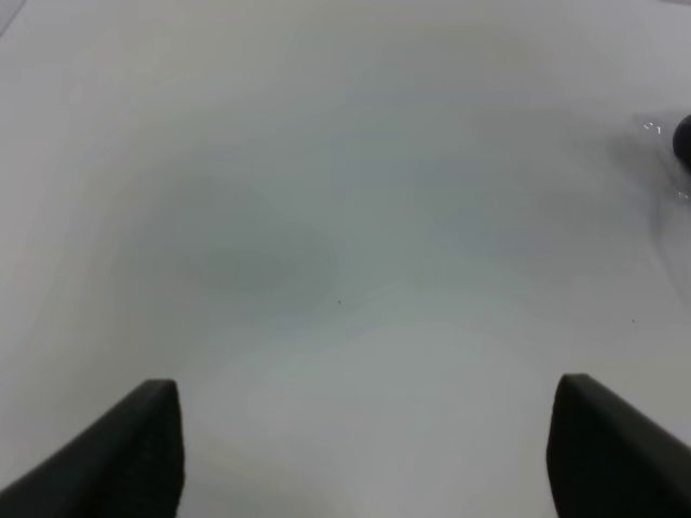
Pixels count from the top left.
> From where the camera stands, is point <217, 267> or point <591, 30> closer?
point <217, 267>
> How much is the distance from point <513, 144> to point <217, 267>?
24.4 cm
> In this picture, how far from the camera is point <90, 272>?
39.1 cm
